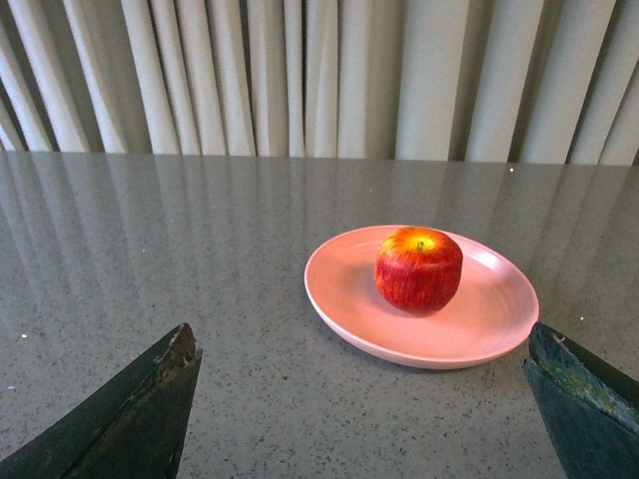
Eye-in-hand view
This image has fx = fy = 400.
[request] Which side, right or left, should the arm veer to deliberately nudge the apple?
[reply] right
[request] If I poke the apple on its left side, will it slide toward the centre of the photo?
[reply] no
